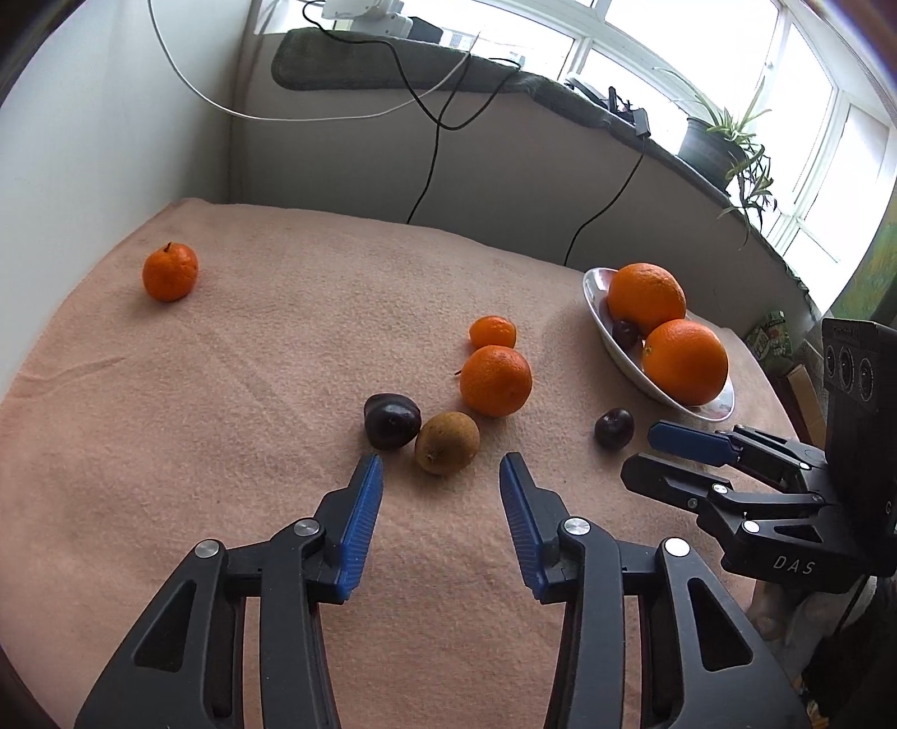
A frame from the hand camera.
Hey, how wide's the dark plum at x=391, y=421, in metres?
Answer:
0.025 metres
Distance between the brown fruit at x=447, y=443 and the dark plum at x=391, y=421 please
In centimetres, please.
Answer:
2.5 centimetres
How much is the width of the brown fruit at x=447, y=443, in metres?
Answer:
0.026 metres
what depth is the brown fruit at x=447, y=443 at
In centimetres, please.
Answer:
14.2 centimetres
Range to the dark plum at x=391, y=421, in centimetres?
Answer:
14.4 centimetres
